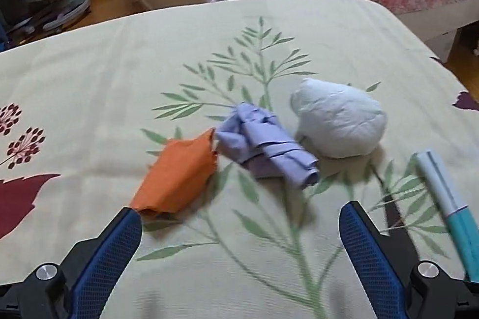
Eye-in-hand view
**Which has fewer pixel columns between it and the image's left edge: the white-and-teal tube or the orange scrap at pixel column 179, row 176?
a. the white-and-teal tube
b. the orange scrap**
b

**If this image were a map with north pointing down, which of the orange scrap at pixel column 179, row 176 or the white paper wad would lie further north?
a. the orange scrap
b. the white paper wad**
a

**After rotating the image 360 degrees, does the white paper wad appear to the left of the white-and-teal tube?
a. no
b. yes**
b

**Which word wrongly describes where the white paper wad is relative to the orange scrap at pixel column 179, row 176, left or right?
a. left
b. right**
a

